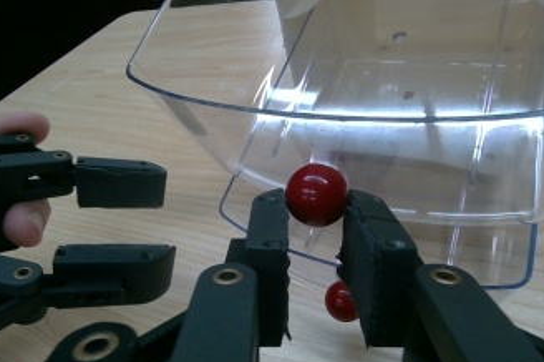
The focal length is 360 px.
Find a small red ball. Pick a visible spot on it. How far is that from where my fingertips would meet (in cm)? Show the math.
Where the fingertips would meet: at (314, 218), depth ≈ 11.2 cm
Small red ball: at (317, 185), depth ≈ 9.9 cm
Ahead = object depth - fingertip depth = 9.9 - 11.2 = -1.3 cm
Right of the fingertips ≈ 0.0 cm
Down from the fingertips ≈ -1.0 cm
Distance = √(ahead² + right² + down²) = √((-1.3)² + 0.0² + (-1.0)²) = 1.6 cm
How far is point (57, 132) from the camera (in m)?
0.374
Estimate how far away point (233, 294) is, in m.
0.064
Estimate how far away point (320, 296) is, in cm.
18.8
